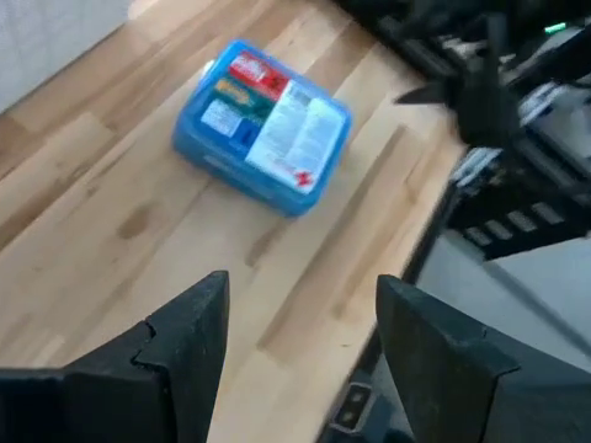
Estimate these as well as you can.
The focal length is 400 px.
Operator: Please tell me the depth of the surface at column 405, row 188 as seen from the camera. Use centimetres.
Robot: about 49.4 centimetres
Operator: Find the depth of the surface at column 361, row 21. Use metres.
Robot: about 0.547 metres
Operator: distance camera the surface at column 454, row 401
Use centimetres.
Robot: about 7.2 centimetres
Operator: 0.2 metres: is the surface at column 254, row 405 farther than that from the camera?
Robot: yes
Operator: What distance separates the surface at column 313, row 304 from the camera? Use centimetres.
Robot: about 40.2 centimetres
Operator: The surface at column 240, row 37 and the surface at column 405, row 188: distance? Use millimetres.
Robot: about 267 millimetres
